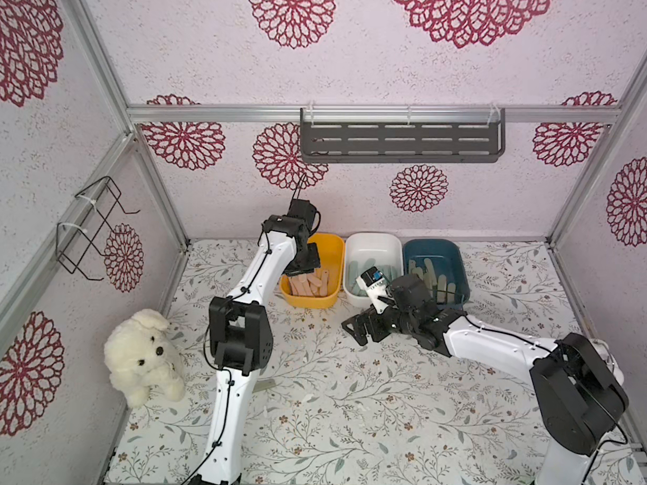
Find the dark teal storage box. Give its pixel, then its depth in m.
(447, 256), 1.163 m
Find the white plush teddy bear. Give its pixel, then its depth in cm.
(142, 356), 78.5 cm
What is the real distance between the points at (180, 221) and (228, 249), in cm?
17.0
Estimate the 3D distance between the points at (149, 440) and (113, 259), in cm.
42.6
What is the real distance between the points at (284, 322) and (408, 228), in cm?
50.7
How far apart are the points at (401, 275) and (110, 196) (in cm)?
65.6
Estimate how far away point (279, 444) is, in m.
0.850
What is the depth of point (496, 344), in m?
0.577
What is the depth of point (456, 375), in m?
0.950
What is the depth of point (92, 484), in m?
0.842
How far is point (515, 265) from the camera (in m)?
1.175
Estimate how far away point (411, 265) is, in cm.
116.7
